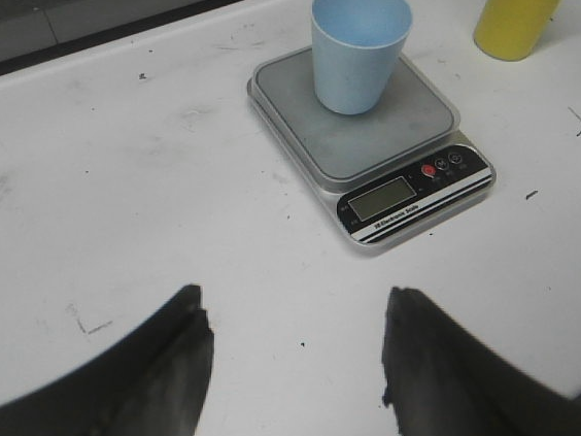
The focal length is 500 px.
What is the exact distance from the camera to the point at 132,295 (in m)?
0.38

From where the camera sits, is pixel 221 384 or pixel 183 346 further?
pixel 221 384

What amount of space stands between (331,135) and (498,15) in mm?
226

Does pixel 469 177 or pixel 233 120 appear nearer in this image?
pixel 469 177

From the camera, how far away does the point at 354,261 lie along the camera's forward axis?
39.7cm

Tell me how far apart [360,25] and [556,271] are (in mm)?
252

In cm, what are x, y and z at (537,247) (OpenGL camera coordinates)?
(20.1, -2.4, -40.8)

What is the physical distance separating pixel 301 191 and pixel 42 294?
0.21m

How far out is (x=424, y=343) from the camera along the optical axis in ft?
0.32

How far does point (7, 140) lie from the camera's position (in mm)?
446

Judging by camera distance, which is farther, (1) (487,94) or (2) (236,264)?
(1) (487,94)

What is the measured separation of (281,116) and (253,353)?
0.630 feet

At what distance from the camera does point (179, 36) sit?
20.62 inches

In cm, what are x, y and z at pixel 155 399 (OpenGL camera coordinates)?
(-2.2, -3.0, -8.6)

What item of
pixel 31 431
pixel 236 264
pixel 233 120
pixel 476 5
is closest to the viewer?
pixel 31 431

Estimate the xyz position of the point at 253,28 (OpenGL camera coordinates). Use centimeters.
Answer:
(-3.9, 20.1, -53.5)

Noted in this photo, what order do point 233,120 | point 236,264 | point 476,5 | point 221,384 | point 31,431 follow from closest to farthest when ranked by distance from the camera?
1. point 31,431
2. point 221,384
3. point 236,264
4. point 233,120
5. point 476,5

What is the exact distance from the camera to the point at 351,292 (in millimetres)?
384

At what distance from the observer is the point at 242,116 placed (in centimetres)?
47.1

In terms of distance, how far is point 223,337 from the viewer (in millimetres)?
363

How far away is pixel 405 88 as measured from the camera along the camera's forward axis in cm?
44.6

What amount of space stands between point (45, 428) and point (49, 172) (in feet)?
1.34

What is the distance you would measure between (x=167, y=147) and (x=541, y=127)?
35.0 centimetres
